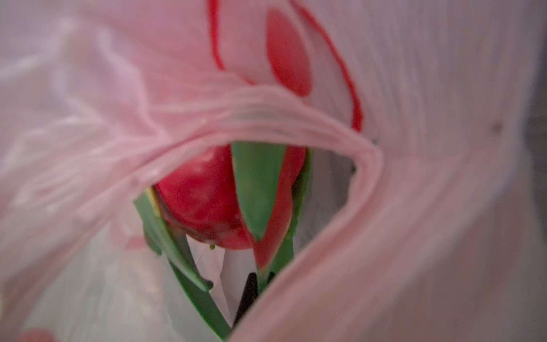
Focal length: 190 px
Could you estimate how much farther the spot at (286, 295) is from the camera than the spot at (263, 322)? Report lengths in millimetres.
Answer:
31 millimeters
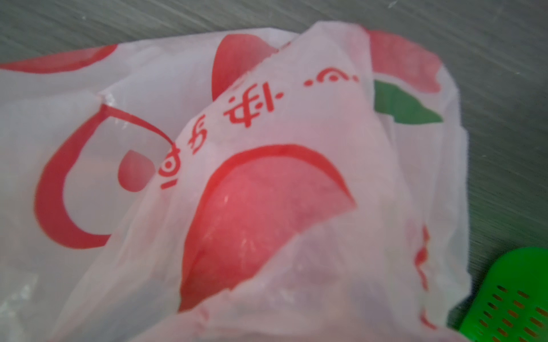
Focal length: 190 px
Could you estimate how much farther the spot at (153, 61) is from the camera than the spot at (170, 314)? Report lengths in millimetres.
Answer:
35 millimeters
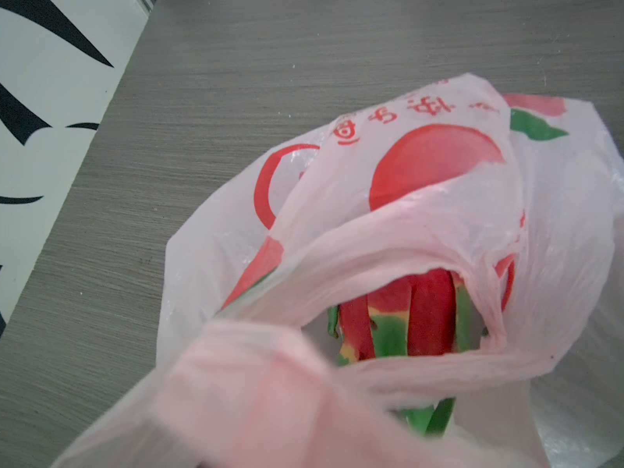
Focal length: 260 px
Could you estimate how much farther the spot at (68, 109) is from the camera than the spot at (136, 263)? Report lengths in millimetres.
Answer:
89 millimeters
